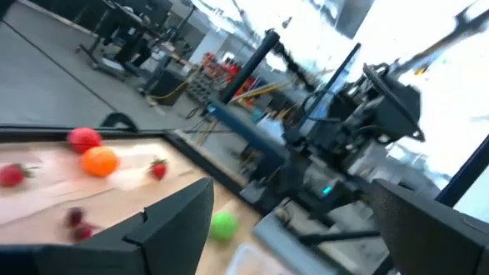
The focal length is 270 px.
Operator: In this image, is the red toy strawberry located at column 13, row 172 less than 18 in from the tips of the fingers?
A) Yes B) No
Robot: A) Yes
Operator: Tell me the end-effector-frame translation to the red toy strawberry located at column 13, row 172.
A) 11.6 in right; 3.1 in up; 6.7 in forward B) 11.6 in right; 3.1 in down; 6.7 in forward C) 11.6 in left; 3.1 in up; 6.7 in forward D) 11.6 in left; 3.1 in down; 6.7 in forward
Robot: D) 11.6 in left; 3.1 in down; 6.7 in forward
